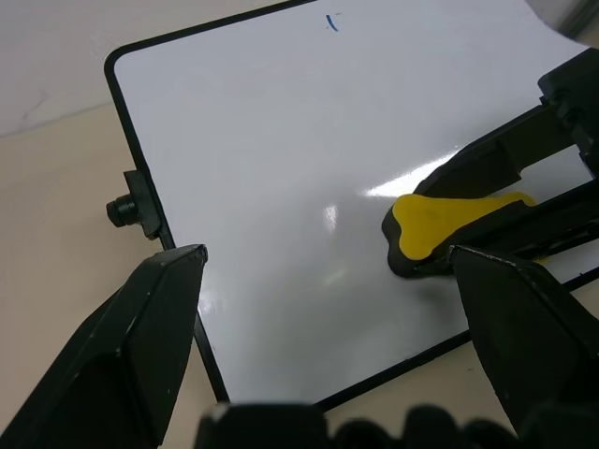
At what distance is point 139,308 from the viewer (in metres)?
0.065

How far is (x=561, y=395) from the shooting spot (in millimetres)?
64

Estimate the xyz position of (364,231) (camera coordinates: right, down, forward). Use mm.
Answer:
(31, 2, 173)

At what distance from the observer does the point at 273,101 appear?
18.7cm

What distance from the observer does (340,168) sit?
0.590 feet

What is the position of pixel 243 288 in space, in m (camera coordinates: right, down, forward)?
(-0.024, 0.027, 0.162)

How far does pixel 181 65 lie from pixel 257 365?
15.3cm

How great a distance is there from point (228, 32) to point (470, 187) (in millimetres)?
147

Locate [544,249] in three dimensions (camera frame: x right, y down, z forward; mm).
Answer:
(86, 7, 128)

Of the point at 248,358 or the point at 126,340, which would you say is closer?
the point at 126,340

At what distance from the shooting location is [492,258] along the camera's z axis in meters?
0.086

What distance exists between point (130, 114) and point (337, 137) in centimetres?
10.3

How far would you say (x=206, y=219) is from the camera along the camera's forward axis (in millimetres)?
169

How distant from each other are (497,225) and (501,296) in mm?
58

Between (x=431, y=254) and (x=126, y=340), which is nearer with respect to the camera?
(x=126, y=340)

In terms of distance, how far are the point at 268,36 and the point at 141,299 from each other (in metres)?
0.176

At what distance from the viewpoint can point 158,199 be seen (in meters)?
0.170

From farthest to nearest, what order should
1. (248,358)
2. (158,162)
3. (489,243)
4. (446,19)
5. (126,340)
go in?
(446,19), (158,162), (248,358), (489,243), (126,340)

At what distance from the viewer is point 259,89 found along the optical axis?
189mm

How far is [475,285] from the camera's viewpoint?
3.69 inches

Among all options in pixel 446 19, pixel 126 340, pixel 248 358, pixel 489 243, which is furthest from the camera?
pixel 446 19

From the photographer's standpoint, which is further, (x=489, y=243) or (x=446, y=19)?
(x=446, y=19)

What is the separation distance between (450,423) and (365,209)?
0.416 feet
